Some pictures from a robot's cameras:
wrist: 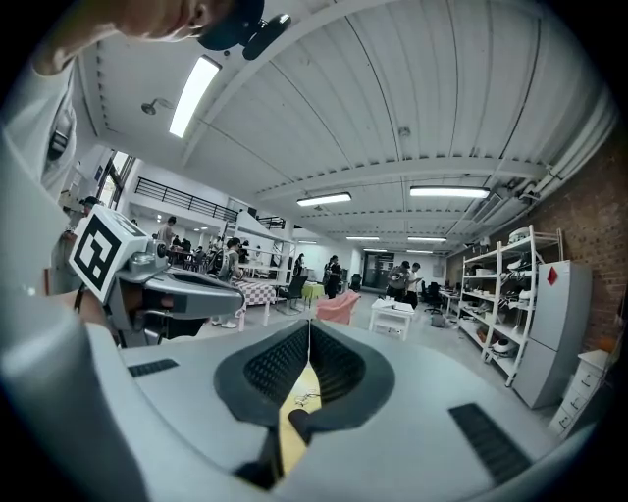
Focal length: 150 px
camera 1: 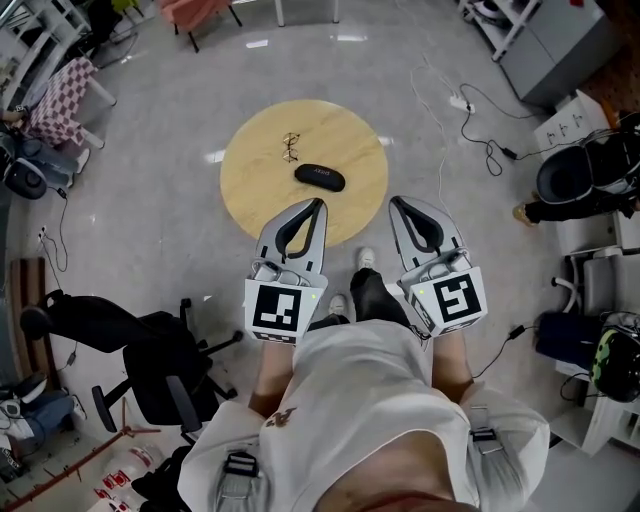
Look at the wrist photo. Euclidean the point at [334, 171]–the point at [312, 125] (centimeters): 98
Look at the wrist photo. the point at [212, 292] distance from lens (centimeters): 13
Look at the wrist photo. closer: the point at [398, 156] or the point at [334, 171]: point at [398, 156]
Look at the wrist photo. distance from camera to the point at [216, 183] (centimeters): 306
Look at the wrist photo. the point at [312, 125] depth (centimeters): 152
